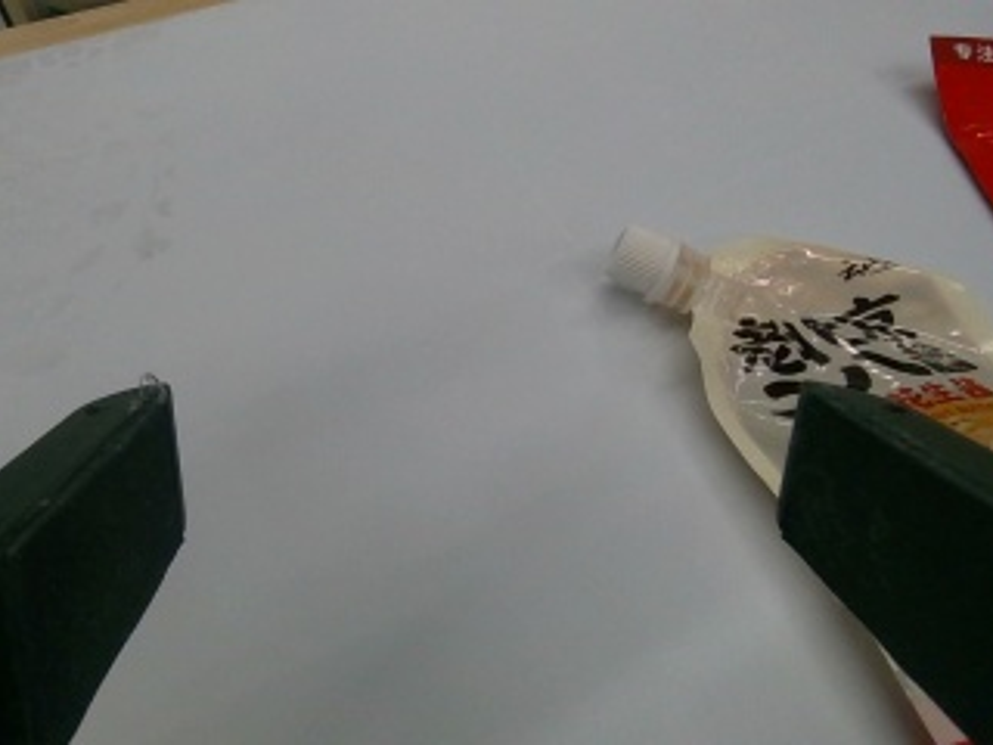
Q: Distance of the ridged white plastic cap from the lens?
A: ~0.196 metres.
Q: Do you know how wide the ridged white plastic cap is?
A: ~0.018 metres.
